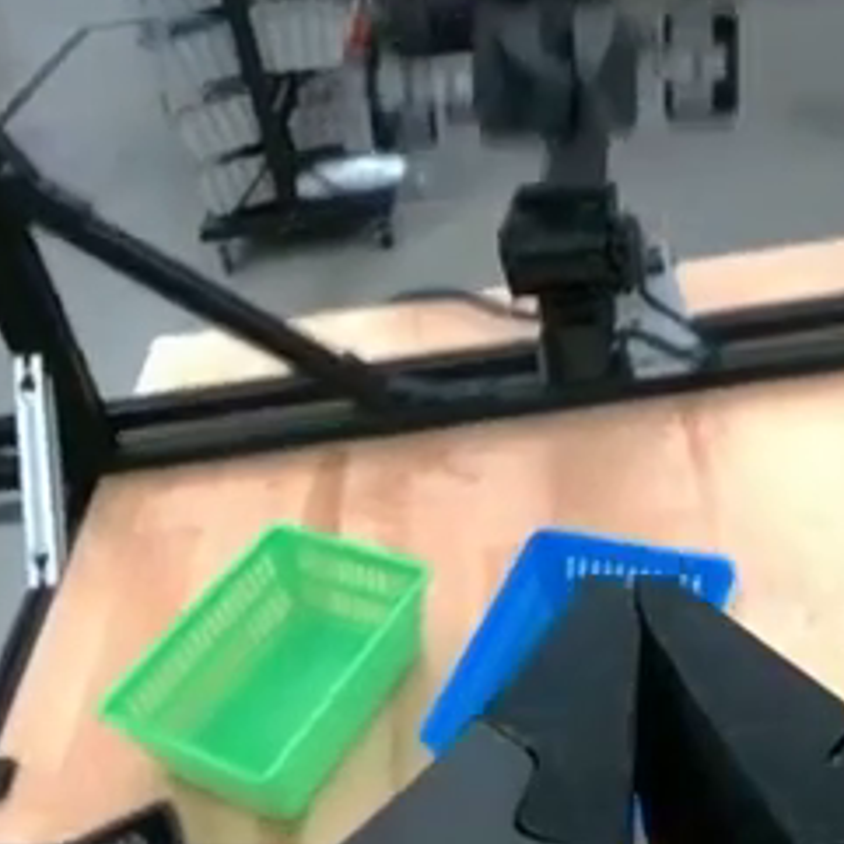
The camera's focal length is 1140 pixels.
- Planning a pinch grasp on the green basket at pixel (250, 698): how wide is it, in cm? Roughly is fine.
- 15cm.
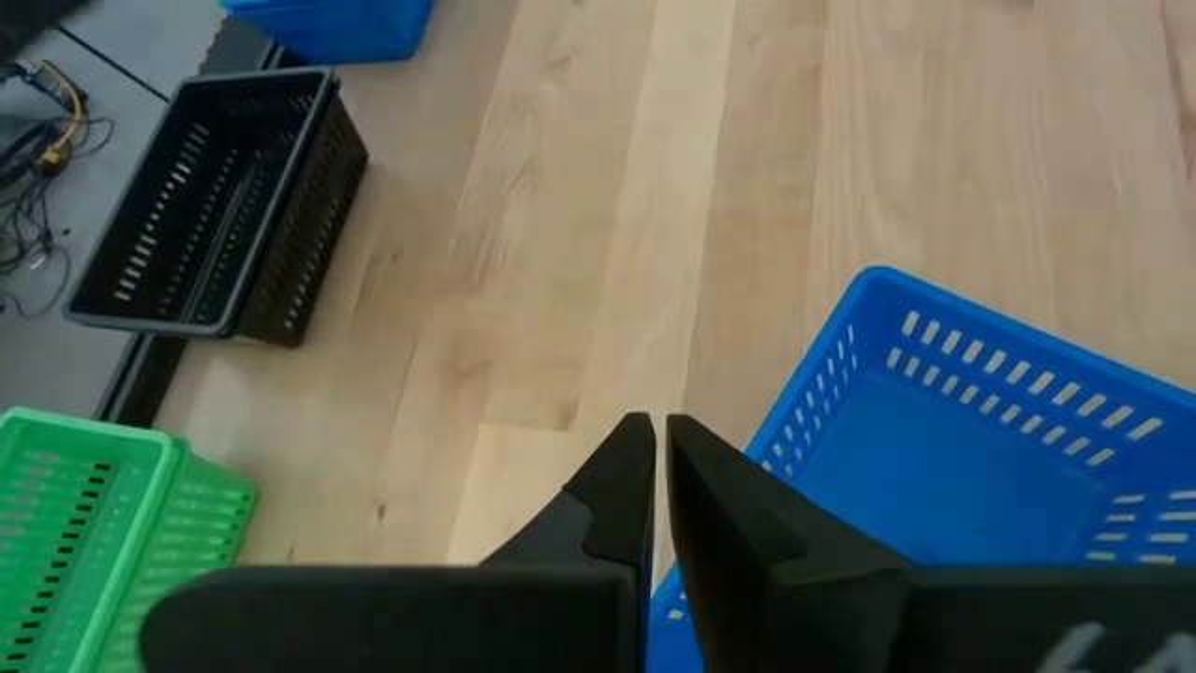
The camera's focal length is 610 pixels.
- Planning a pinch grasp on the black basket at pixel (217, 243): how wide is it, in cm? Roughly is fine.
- 11cm.
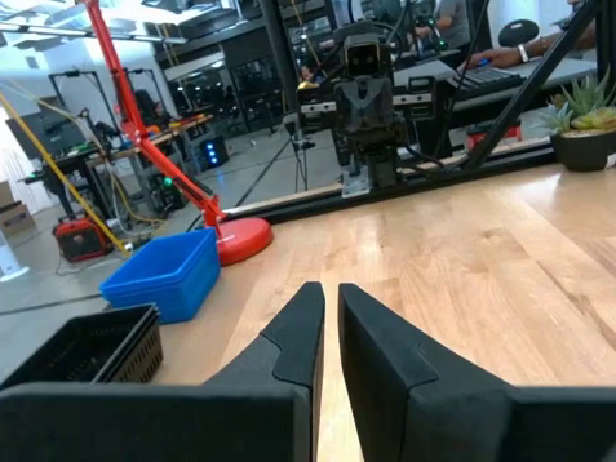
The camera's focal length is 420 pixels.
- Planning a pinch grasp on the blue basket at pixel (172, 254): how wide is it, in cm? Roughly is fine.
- 16cm.
